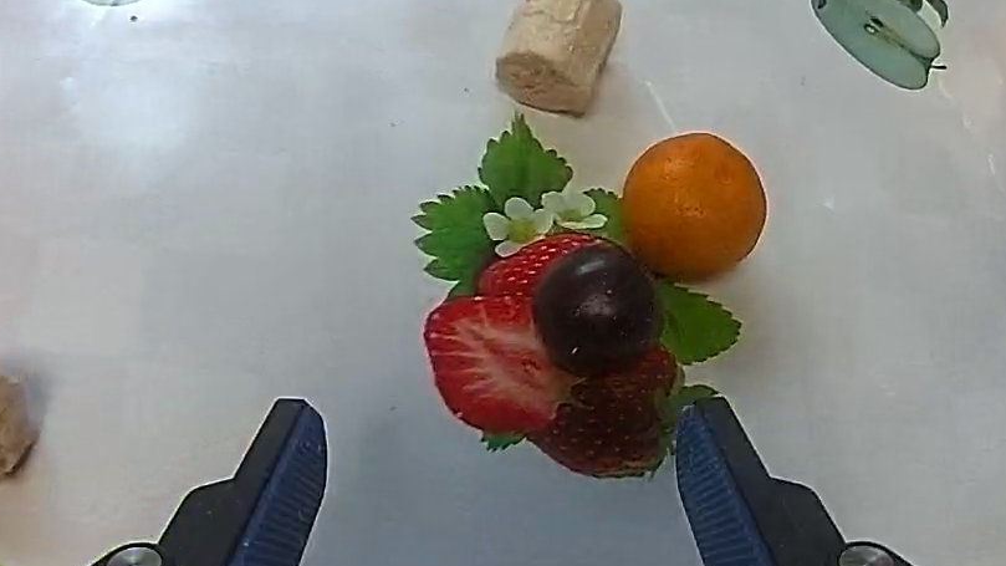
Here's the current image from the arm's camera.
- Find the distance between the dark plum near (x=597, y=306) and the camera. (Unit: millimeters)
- 158 millimeters
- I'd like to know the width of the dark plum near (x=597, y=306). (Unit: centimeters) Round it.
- 3 centimeters
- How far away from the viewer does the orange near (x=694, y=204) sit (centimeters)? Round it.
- 17 centimeters
